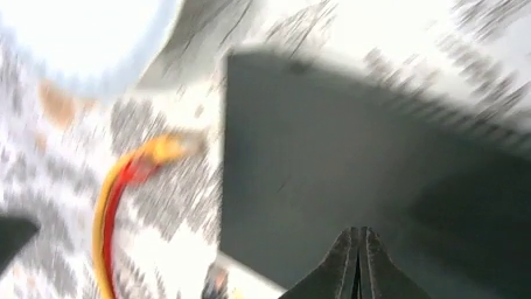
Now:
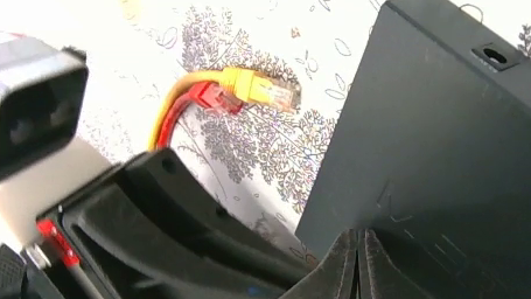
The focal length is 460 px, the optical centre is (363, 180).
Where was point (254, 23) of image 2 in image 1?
[170, 107]
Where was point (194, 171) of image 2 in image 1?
[129, 242]
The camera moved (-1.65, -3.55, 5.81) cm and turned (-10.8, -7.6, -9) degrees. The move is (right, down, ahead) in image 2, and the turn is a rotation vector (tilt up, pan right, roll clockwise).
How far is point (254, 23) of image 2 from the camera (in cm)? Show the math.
Match in image 1: (170, 107)
Lens distortion: small
Corrected for the turn = (170, 107) rotated by (10.8, 7.6, 9) degrees = (250, -6)
Shift in y = -6 - 23 = -29 px
Pixels from centre = -6 - 180 = -186 px
Depth = (focal length * move down - pixels from centre * move ahead) / shift = (460 * (-3.55) - (-186) * 5.81) / (-29) = (-1633 - (-1080.66)) / (-29) = -552.34 / (-29) = 19.0 cm
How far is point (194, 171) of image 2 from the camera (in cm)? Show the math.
Match in image 1: (129, 242)
Lens distortion: small
Corrected for the turn = (129, 242) rotated by (10.8, 7.6, 9) degrees = (202, 123)
Shift in y = 123 - 171 = -48 px
Pixels from centre = 123 - 180 = -57 px
Depth = (focal length * move down - pixels from centre * move ahead) / shift = (460 * (-3.55) - (-57) * 5.81) / (-48) = (-1633 - (-331.17)) / (-48) = -1301.83 / (-48) = 27.1 cm
